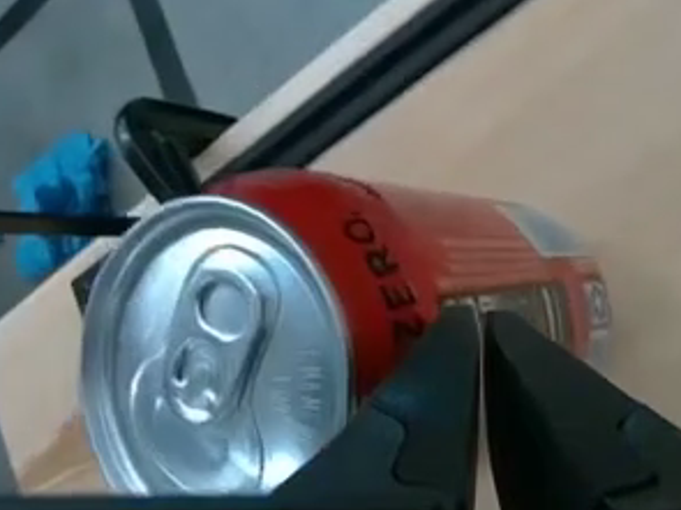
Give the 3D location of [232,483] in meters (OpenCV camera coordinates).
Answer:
(-0.015, 0.031, 0.107)

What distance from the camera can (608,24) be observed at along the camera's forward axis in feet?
0.652

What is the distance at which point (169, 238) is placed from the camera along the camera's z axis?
0.365ft

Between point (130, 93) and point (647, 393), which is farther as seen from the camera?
point (130, 93)

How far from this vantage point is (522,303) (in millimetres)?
135

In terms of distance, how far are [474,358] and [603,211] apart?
12.9 centimetres

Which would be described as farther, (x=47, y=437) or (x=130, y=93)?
(x=130, y=93)

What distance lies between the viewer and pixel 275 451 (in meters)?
0.104

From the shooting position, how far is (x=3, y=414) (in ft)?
1.363

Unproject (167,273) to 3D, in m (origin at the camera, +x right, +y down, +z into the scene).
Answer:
(-0.025, 0.003, 0.112)

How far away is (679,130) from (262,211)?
0.134 metres

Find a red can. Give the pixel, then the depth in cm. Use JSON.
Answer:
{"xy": [335, 331], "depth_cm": 9.8}

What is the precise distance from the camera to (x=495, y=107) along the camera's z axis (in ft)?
0.714

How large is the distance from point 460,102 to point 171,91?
4.503 feet

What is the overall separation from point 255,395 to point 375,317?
2.0cm

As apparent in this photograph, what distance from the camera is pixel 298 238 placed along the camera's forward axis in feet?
0.332

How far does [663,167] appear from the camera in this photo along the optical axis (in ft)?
0.627

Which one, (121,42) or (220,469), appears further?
(121,42)
